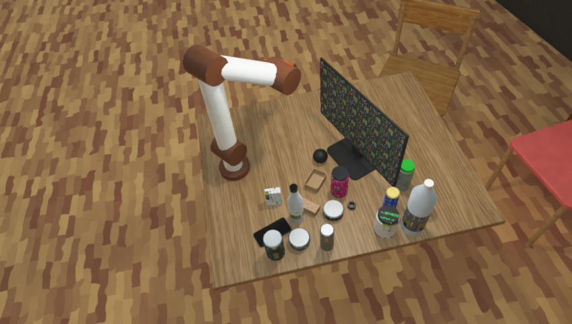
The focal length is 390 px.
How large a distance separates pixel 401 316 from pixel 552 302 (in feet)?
2.48

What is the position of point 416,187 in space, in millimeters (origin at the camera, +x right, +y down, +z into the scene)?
(454, 88, 1342)

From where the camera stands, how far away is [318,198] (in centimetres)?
164.0

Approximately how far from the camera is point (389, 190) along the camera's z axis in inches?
58.27

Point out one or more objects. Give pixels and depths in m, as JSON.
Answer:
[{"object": "phone", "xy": [276, 225], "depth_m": 1.570}, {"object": "jar", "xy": [339, 181], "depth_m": 1.531}, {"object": "can", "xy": [326, 237], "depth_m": 1.392}, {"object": "tray", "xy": [315, 180], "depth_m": 1.691}]

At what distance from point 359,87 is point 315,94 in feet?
0.78

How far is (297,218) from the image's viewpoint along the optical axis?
153.6 cm

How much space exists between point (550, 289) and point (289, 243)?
1456mm

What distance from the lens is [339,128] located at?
1735 mm

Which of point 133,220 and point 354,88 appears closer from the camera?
point 354,88

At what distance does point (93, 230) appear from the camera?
2399 millimetres

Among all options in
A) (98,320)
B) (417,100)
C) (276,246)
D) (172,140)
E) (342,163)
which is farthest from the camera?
(172,140)

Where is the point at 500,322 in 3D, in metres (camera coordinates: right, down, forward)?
(1.053, 0.791, 1.897)

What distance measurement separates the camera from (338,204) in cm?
157.4

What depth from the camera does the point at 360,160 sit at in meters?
1.73

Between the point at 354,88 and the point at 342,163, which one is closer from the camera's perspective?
the point at 354,88

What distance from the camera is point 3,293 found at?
7.219 feet

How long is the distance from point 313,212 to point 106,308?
4.414 feet
